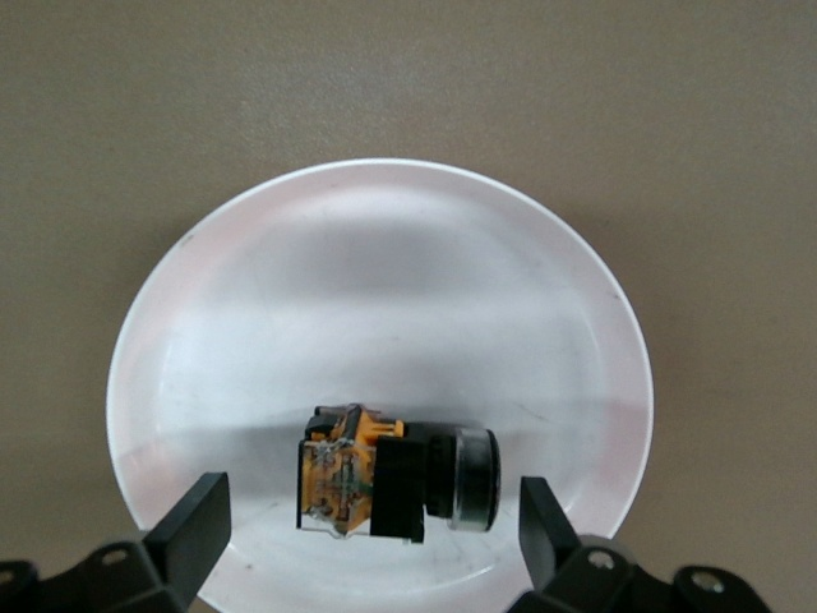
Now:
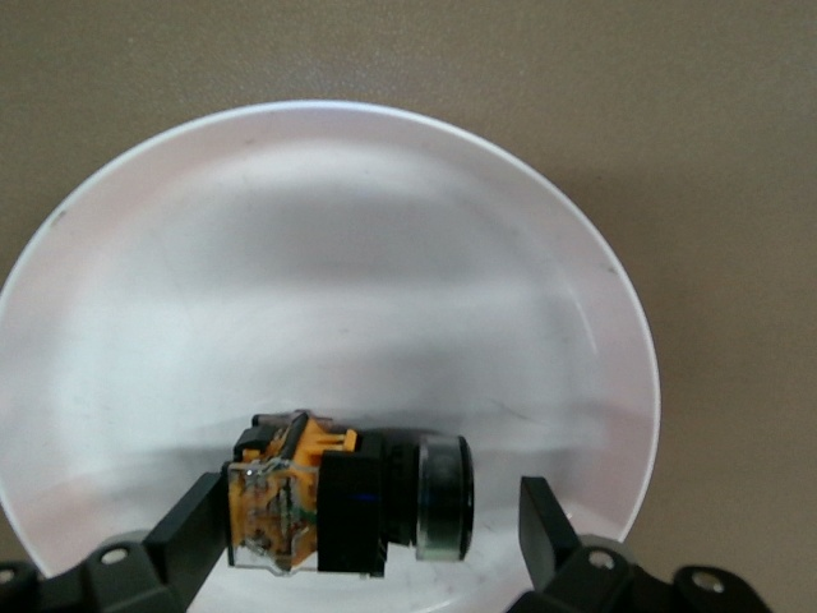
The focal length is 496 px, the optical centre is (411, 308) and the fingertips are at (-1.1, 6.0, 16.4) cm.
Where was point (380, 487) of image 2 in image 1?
[424, 466]
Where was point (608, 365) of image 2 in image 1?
[611, 375]
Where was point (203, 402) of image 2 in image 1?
[274, 394]
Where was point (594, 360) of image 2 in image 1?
[600, 370]
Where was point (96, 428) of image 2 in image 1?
[184, 411]
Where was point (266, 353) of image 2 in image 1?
[329, 354]
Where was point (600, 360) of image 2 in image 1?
[605, 370]
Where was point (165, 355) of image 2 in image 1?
[247, 353]
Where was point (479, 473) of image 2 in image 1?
[504, 459]
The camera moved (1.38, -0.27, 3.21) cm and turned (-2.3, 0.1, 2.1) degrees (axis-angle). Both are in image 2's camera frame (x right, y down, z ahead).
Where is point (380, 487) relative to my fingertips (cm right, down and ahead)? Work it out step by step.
Match in image 1: (424, 466)
Lens distortion: small
Corrected for the turn = (424, 466) rotated by (2.3, -0.1, -2.1) degrees = (428, 444)
Shift in x = 428 - 380 = 48 px
Pixels from centre = 428 - 411 = 17 px
Depth = (focal length × move right - pixels from centre × move ahead) / shift = (496 × 1.38 - 17 × 3.21) / 48 = (684.48 - 54.57) / 48 = 629.91 / 48 = 13.1 cm
Right of the camera = (x - centre x) × depth / focal length = (380 - 411) × 13.1 / 496 = -0.8 cm
Down from the camera = (y - centre y) × depth / focal length = (487 - 308) × 13.1 / 496 = 4.7 cm
Offset = (right, down, depth) - fingertips = (-0.8, 4.7, 13.1) - (-1.1, 6.0, 16.4) = (0.3, -1.3, -3.3) cm
Is that point where the fingertips would close? maybe
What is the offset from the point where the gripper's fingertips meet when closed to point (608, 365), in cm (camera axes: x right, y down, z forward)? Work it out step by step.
Match in image 1: (611, 375)
Lens distortion: small
Corrected for the turn = (611, 375) rotated by (2.3, -0.1, -2.1) degrees = (611, 347)
Shift in y = 347 - 365 = -18 px
Pixels from centre = 347 - 308 = 39 px
Depth = (focal length × move down - pixels from centre × move ahead) / shift = (496 × (-0.27) - 39 × 3.21) / (-18) = (-133.92 - 125.19) / (-18) = -259.11 / (-18) = 14.4 cm
Right of the camera = (x - centre x) × depth / focal length = (608 - 411) × 14.4 / 496 = 5.7 cm
Down from the camera = (y - centre y) × depth / focal length = (365 - 308) × 14.4 / 496 = 1.7 cm
Offset = (right, down, depth) - fingertips = (5.7, 1.7, 14.4) - (-1.1, 6.0, 16.4) = (6.8, -4.3, -2.0) cm
Is that point where the fingertips would close? no
